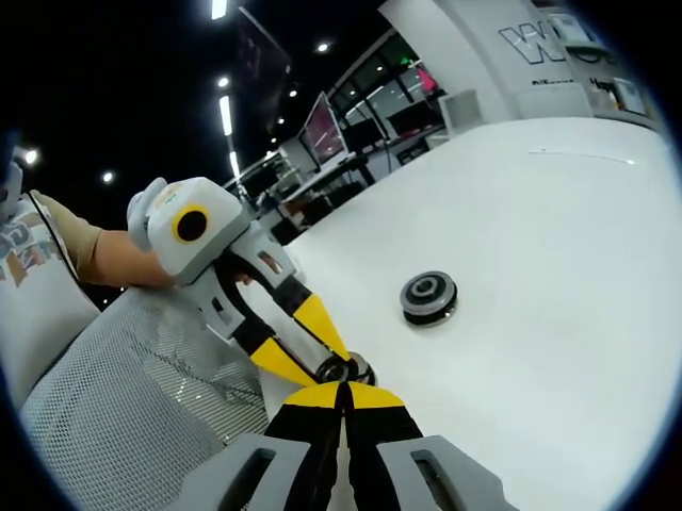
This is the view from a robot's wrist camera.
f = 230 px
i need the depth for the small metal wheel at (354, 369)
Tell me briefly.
0.131m.

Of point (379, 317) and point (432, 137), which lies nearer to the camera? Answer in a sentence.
Point (379, 317) sits closer.

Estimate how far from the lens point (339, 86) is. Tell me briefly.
Approximately 2.989m.

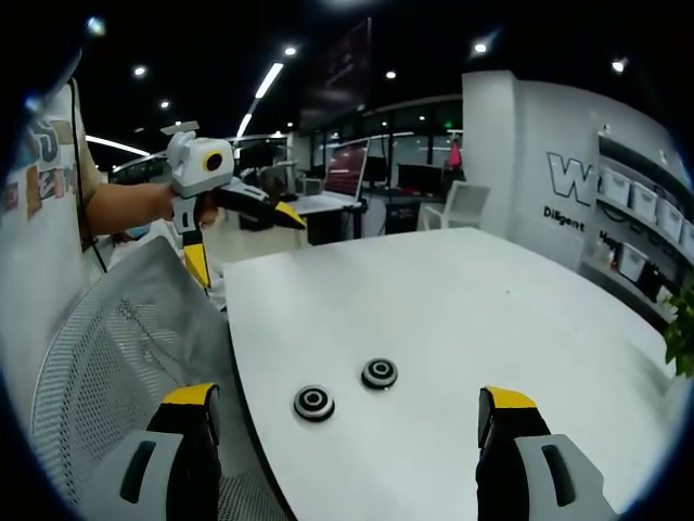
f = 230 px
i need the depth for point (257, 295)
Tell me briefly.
0.428m.

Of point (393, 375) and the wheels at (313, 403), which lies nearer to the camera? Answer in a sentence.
The wheels at (313, 403) sit closer.

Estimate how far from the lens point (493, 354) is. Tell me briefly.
Approximately 0.297m.

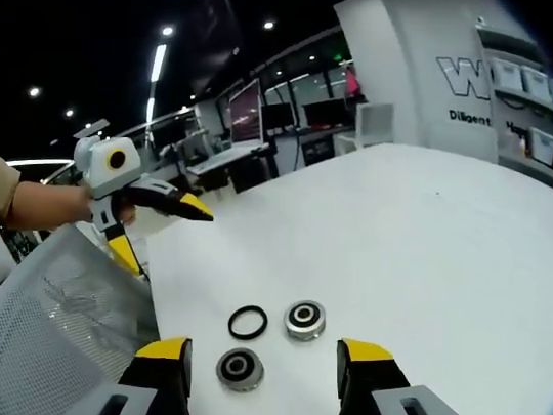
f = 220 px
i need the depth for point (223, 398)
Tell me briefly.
0.132m.

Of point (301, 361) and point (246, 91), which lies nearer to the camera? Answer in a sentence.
Point (301, 361) sits closer.

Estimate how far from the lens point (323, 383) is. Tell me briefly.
Approximately 0.135m.

